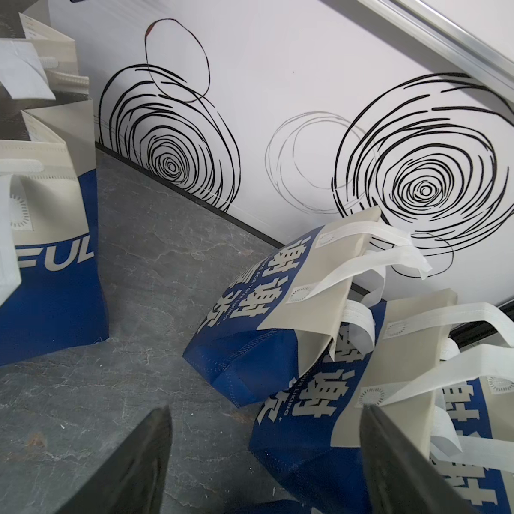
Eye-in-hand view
For the next grasp on the white handle strap at 404,255, shift left or shift right?
[A] right
[B] left
A
distance camera the white handle strap at 404,255
[A] 29.7 centimetres
[B] 52.9 centimetres
A
Report fingertip-to-bag at 270,325 range.
[A] 17.2 centimetres
[B] 28.9 centimetres
[C] 10.2 centimetres
[D] 48.6 centimetres
A
